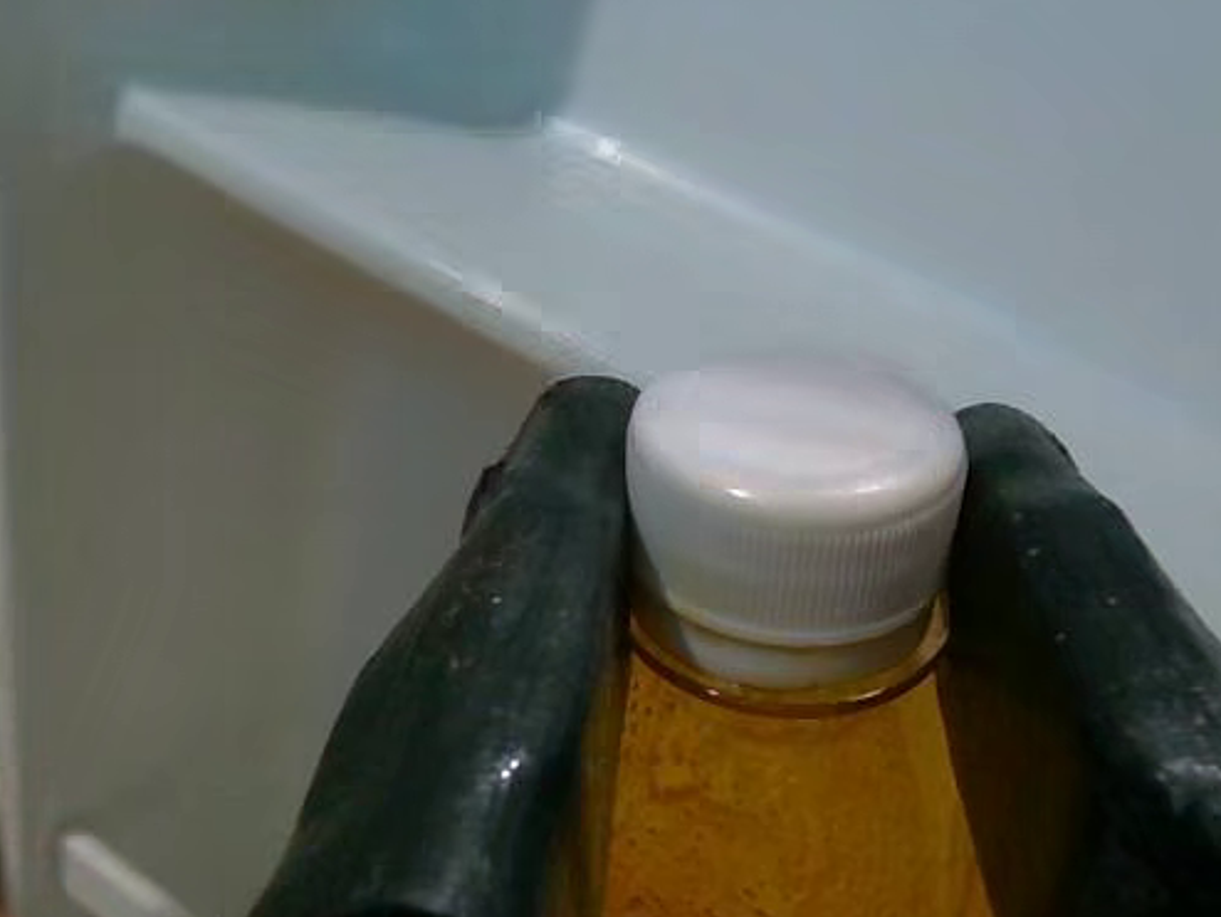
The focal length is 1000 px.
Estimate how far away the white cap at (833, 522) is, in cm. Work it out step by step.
Physical size ≈ 2.5 cm
Edge pixels: (636, 522), (955, 522)
Apparent size = 955 − 636 = 319 px
Distance from the camera = focal length × physical size ÷ apparent size = 1000 × 2.5 ÷ 319 = 7.8 cm
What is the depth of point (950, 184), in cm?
16.3
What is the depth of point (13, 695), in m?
0.24
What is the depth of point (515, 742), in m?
0.06
